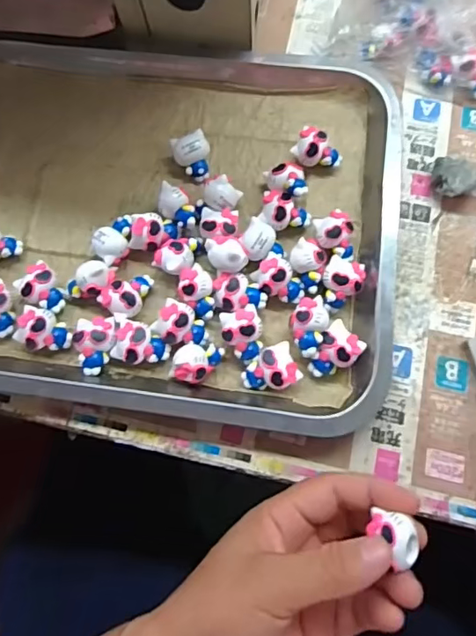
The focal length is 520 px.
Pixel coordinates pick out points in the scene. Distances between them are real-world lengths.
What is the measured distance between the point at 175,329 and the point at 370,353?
0.397 feet

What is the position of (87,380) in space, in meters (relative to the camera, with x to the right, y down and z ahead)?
(-0.093, 0.036, 0.331)

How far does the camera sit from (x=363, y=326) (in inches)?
13.10

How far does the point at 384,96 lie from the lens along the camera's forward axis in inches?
13.69

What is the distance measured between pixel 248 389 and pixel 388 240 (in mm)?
131

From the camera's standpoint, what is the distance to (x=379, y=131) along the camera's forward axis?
34.9 centimetres

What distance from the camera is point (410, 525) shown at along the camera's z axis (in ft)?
0.870

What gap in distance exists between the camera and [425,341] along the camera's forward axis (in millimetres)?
338

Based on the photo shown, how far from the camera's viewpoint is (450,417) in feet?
1.088

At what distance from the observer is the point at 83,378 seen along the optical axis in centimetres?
33.1

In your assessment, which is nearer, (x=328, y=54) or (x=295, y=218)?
(x=295, y=218)

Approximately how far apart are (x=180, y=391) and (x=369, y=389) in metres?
0.115

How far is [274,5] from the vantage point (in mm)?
392

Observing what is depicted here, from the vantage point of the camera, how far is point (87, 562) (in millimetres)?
496

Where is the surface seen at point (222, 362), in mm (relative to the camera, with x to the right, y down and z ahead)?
(-10, 26, 337)

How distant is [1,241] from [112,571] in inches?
12.60

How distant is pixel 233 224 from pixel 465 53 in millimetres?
215

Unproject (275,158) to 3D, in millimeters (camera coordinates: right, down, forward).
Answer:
(28, -118, 365)

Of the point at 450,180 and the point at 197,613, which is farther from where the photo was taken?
the point at 450,180

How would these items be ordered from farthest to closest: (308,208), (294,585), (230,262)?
1. (308,208)
2. (230,262)
3. (294,585)

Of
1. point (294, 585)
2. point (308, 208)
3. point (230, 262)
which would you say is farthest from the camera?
point (308, 208)

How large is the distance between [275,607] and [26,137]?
0.339 m
